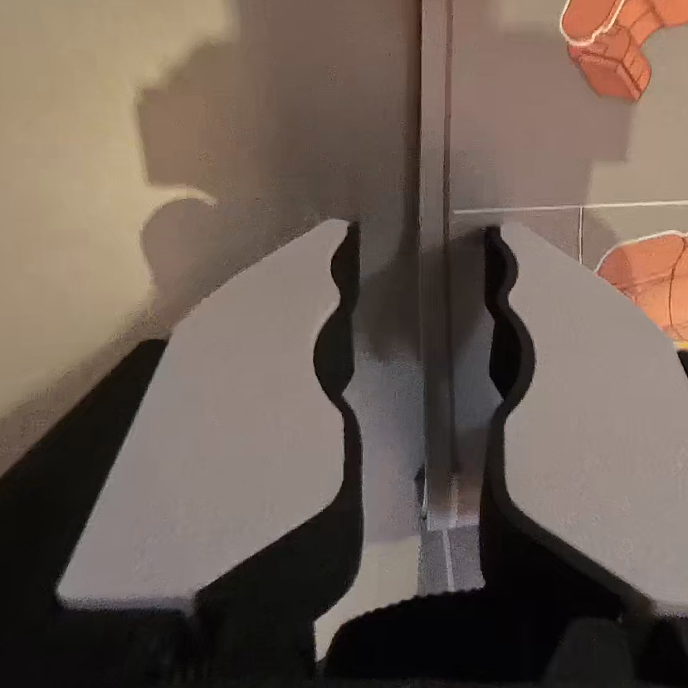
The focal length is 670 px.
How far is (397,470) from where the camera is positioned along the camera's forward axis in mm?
184

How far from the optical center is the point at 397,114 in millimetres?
133

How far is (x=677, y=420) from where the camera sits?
8.0 cm

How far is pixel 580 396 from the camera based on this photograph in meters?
0.08

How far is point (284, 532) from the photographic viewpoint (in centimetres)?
7.2

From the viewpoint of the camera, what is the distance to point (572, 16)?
0.12 metres

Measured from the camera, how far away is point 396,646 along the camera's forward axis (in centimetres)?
16.6

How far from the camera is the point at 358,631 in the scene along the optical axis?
0.615ft

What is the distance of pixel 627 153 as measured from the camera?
134 millimetres
